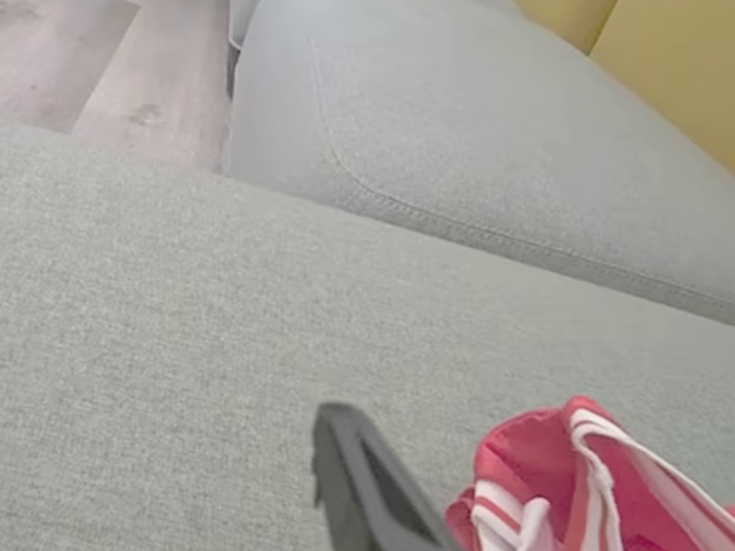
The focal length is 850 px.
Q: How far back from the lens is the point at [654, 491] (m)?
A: It's roughly 0.271 m from the lens.
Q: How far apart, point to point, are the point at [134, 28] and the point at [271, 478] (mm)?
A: Looks like 2060 mm.
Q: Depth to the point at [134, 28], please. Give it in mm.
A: 2138 mm, roughly.
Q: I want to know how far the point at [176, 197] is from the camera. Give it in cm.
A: Around 44.4 cm.
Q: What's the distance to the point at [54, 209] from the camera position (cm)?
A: 37.7 cm.
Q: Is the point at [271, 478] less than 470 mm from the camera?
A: Yes
